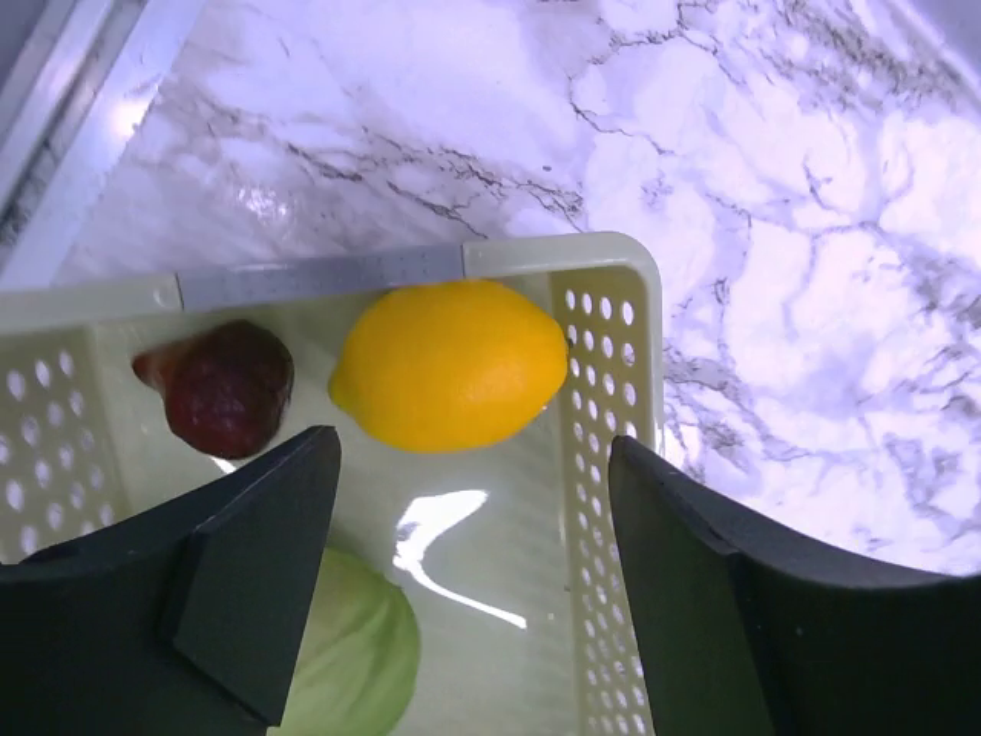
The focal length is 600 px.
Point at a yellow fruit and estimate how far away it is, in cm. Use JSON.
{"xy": [448, 367], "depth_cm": 21.0}
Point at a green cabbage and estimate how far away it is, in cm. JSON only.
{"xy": [353, 689], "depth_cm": 20.1}
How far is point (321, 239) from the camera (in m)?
0.246
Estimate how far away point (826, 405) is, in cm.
33.2
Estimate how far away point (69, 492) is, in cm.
21.4
